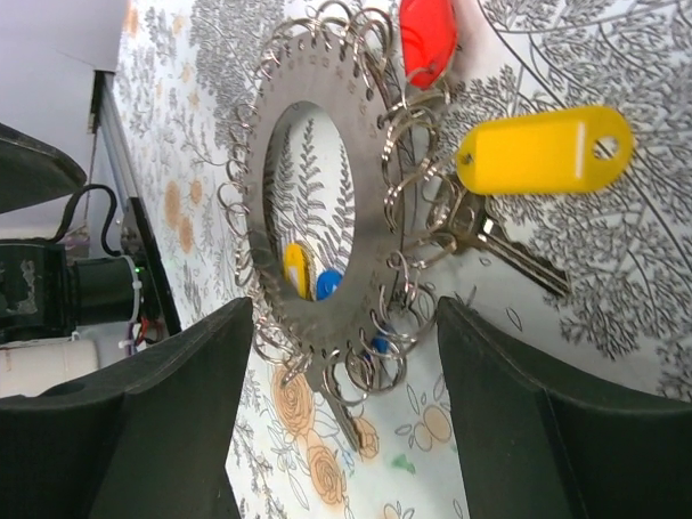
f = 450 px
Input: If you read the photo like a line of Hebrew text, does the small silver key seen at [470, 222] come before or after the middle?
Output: before
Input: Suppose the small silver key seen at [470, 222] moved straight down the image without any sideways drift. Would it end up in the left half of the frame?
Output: no
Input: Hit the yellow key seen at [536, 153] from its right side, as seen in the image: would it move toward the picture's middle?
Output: yes
